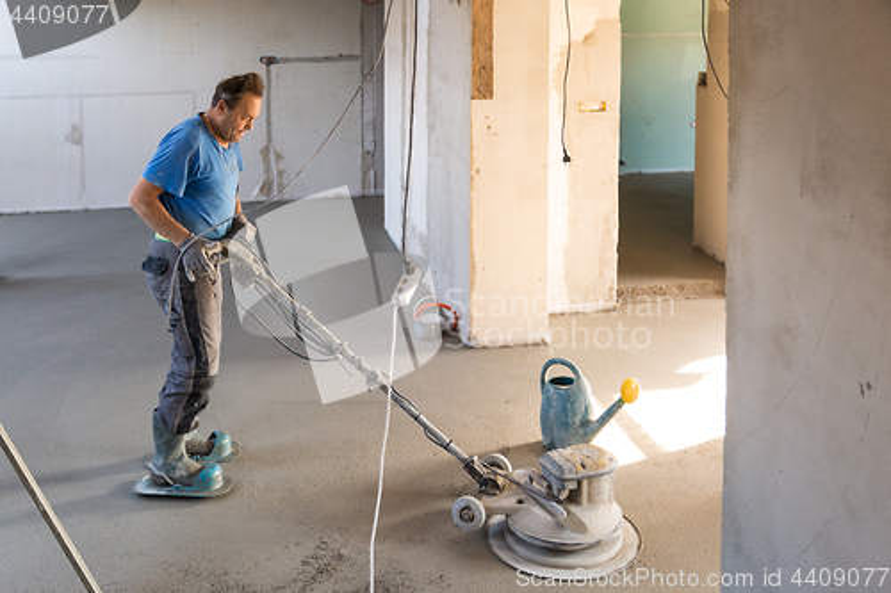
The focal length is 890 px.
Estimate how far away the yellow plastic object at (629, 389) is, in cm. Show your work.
Edge pixels: (630, 377), (630, 404)
Real size ≈ 9.6 cm
Apparent size = 404 - 377 = 27 px
Distance from the camera = focal length * real size / apparent size = 890 * 9.6 / 27 = 316.4 cm
